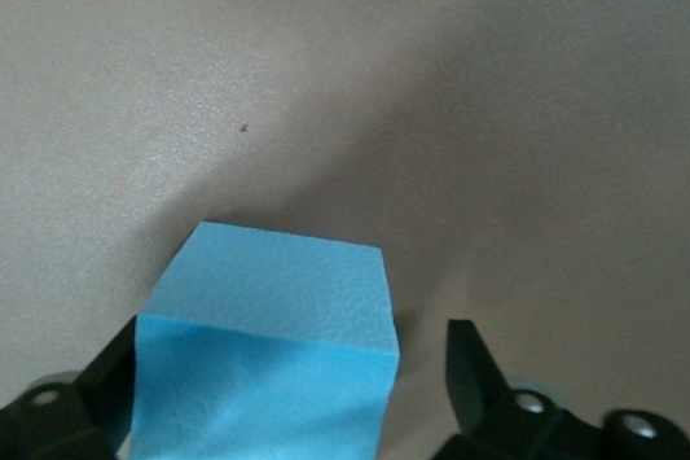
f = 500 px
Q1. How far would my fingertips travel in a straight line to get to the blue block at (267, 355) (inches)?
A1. approx 2.3 in

